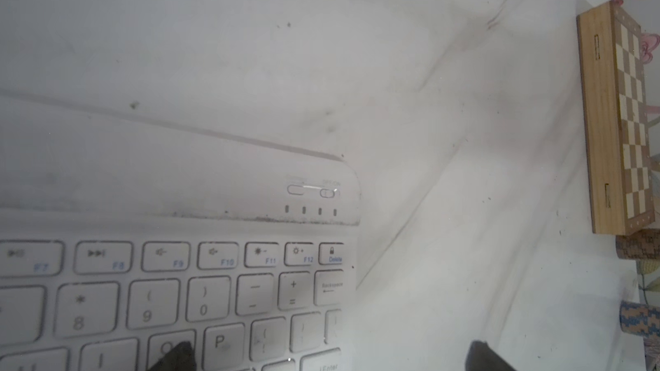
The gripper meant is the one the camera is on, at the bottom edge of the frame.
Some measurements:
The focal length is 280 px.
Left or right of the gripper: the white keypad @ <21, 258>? Left for the white keypad @ <21, 258>.
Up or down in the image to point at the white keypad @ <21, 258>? The gripper should go up.
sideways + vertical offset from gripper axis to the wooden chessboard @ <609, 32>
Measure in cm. It's 30.2 centimeters right and 10.7 centimeters up in the gripper's frame.
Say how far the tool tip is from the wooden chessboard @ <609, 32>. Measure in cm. It measures 42.8 centimeters.
